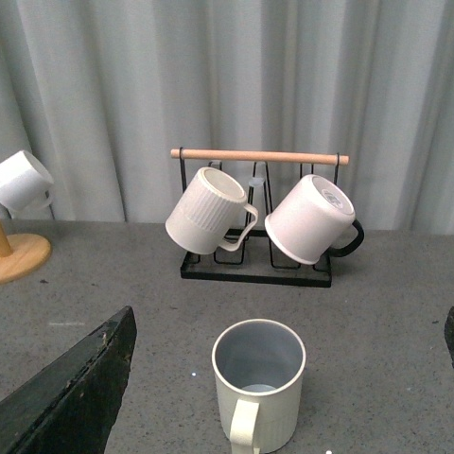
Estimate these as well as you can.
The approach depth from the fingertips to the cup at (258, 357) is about 19.4 cm.
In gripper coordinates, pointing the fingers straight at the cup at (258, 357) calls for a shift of 0.2 cm to the left and 23.5 cm down.
